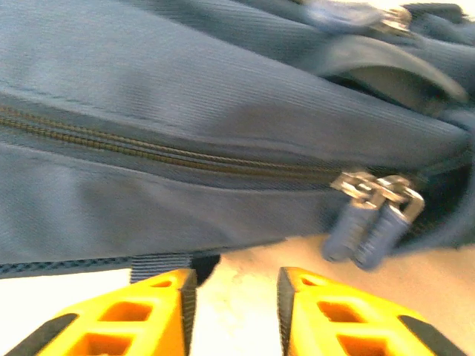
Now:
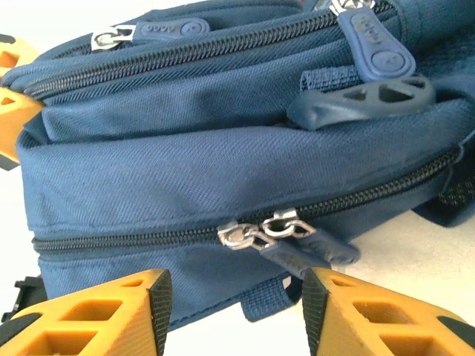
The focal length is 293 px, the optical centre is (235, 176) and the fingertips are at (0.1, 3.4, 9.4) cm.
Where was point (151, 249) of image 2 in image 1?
[59, 150]
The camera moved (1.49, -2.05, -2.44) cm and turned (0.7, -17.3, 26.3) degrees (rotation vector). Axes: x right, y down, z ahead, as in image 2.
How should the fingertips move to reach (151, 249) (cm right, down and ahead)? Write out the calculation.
In image 1: (59, 150)
Lens distortion: small
Without the rotation = (59, 150) rotated by (-0.7, 17.3, -26.3) degrees = (167, 209)
Shift in y = 209 − 249 = -40 px
Pixels from centre = 209 − 176 = 33 px
Depth = (focal length × move down − pixels from centre × move ahead) ÷ shift = (293 × (-2.05) − 33 × (-2.44)) ÷ (-40) = (-600.65 − (-80.52)) ÷ (-40) = -520.13 ÷ (-40) = 13.0 cm
Right of the camera = (x − centre x) × depth ÷ focal length = (151 − 235) × 13.0 ÷ 293 = -3.7 cm
Down from the camera = (y − centre y) × depth ÷ focal length = (249 − 176) × 13.0 ÷ 293 = 3.2 cm
Offset = (right, down, depth) − fingertips = (-3.7, 3.2, 13.0) − (0.1, 3.4, 9.4) = (-3.8, -0.2, 3.6) cm
Between the fingers? no
